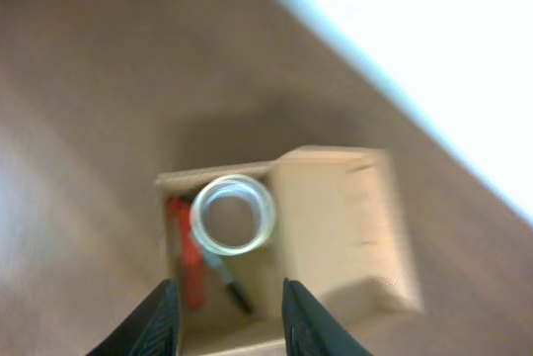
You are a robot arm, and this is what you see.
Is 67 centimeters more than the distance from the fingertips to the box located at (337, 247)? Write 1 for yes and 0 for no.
1
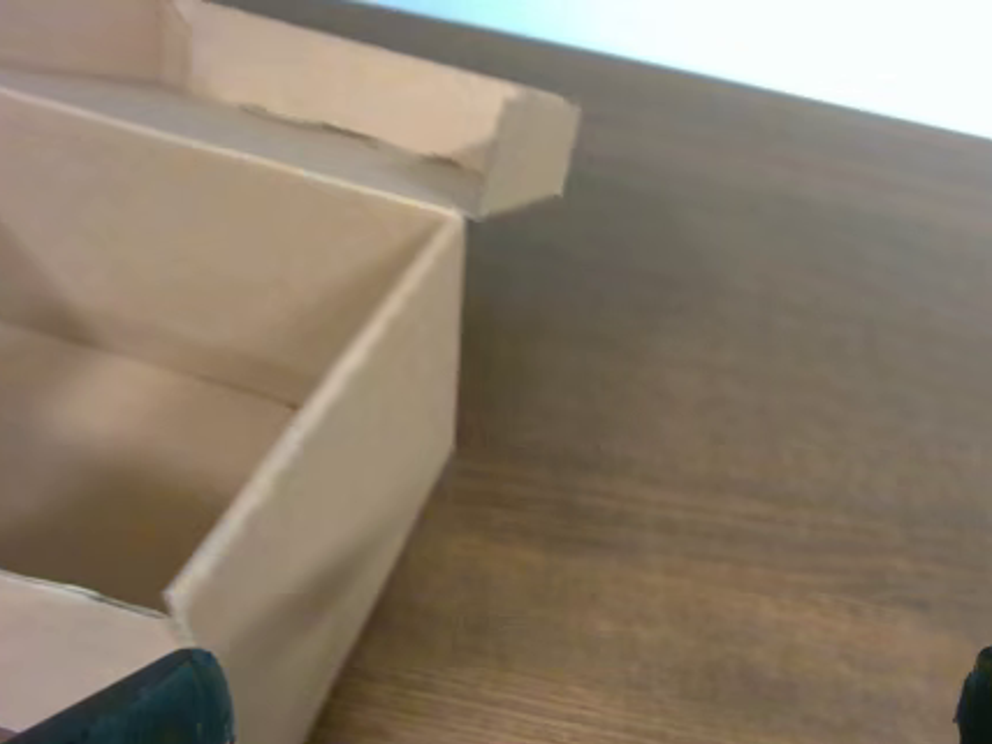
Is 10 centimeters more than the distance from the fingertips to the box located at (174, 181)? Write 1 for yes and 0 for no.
0
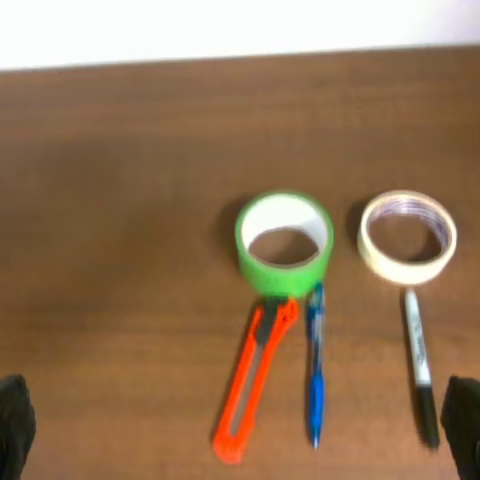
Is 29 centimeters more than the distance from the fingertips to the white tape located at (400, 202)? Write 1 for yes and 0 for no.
0
